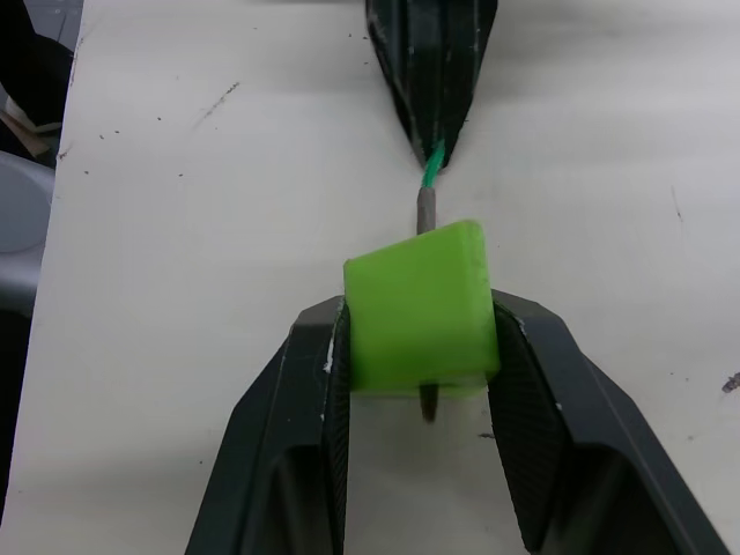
Please determine how far apart the light green block at (x=419, y=305) and the dark stub at (x=429, y=402) are.
Answer: approx. 2.3 cm
Report the depth value at the light green block at (x=419, y=305).
Answer: approx. 8.2 cm
Please identify which of the dark stub at (x=429, y=402) and the surface at (x=600, y=182) is nearest the camera.
Answer: the dark stub at (x=429, y=402)
Is the surface at (x=161, y=335) farther from the camera than the surface at (x=553, y=340), or is it the other way around?
Answer: the surface at (x=161, y=335)
Let me check the distance from the surface at (x=612, y=212) to the surface at (x=401, y=429).
Answer: approx. 7.8 cm
Which one is less deep in the scene, the surface at (x=330, y=370) or the surface at (x=612, y=212)?
Answer: the surface at (x=330, y=370)
